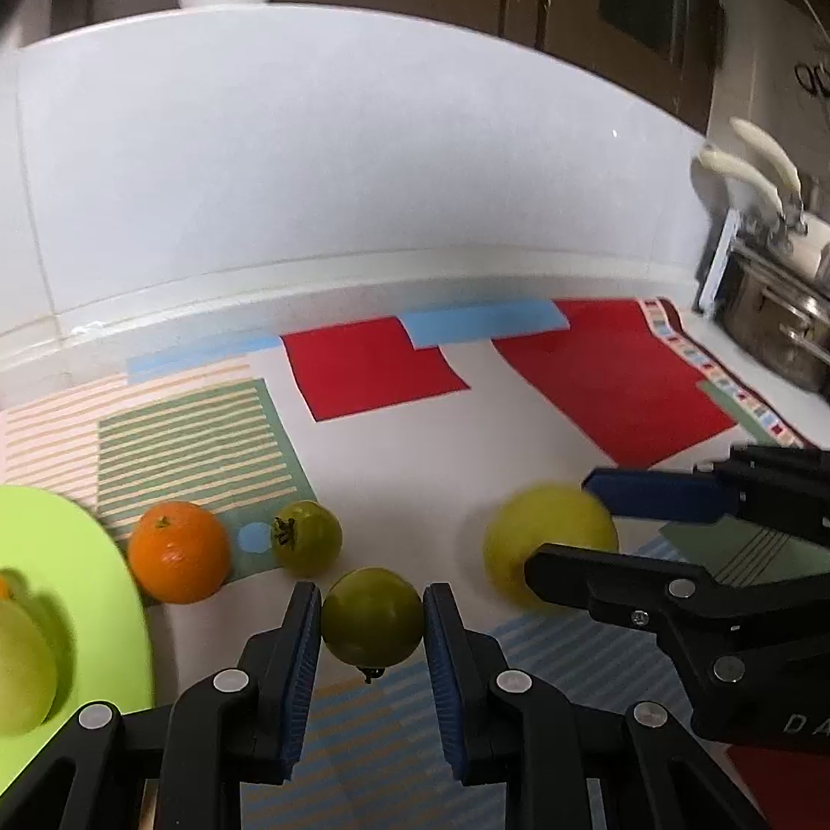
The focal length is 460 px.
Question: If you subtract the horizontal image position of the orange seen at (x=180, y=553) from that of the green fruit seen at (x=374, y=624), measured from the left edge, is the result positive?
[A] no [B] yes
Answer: [B] yes

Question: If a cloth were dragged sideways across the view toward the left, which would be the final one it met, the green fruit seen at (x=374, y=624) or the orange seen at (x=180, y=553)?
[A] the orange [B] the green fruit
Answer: [A] the orange

